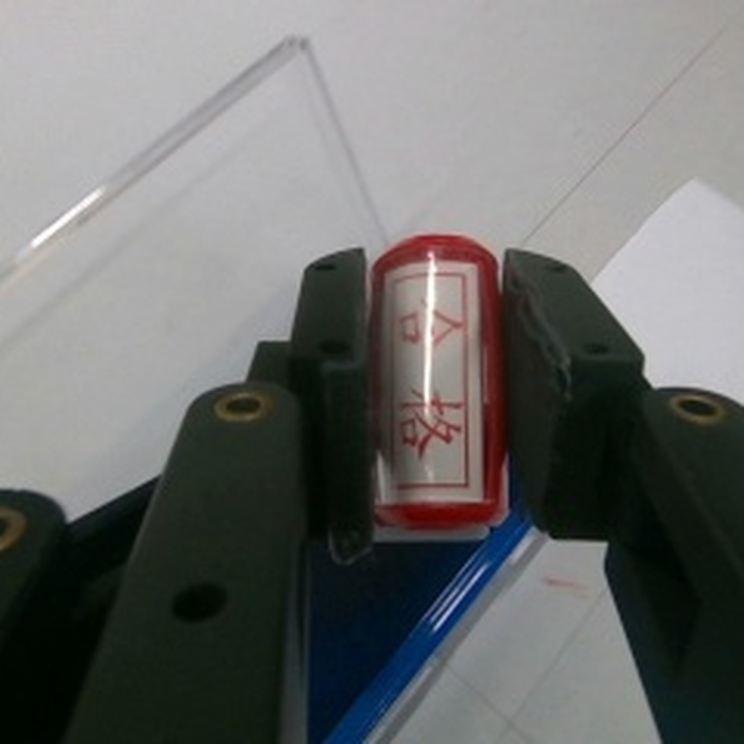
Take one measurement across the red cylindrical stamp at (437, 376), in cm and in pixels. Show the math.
Actual size ≈ 4.7 cm
Opposite edges: (433, 236), (442, 530)
Apparent size = √((442 - 433)² + (530 - 236)²) = 294 px
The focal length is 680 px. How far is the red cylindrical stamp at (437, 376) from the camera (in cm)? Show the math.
Depth = focal length × actual size / apparent size = 680 × 4.7 / 294 = 10.9 cm
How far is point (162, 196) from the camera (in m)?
0.257
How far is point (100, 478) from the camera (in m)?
0.213
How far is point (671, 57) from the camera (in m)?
0.283
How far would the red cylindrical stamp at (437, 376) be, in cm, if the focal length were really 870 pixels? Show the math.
Depth = focal length × actual size / apparent size = 870 × 4.7 / 294 = 13.9 cm
